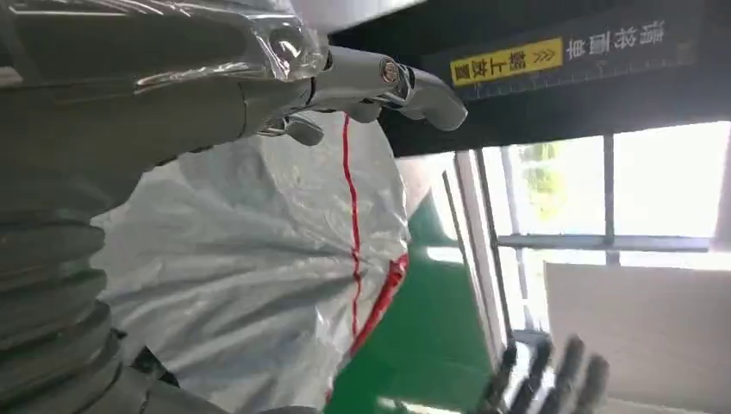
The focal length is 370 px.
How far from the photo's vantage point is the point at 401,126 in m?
0.33
